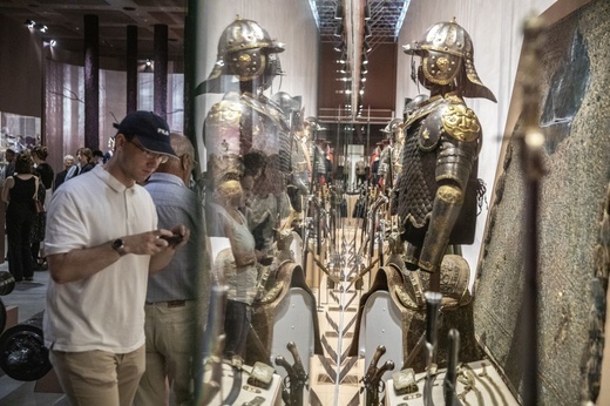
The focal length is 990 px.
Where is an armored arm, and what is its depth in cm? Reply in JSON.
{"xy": [449, 175], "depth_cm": 389.8}
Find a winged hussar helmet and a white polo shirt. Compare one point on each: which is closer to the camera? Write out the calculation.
Winged hussar helmet: pixel (449, 58), depth ≈ 395.1 cm
White polo shirt: pixel (109, 288), depth ≈ 337.4 cm
Comparison: 337.4 < 395.1
Answer: white polo shirt
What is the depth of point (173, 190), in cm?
360.8
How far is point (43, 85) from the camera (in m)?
3.88
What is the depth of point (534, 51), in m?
3.50
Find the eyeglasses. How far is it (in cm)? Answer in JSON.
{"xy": [149, 153], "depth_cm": 341.6}
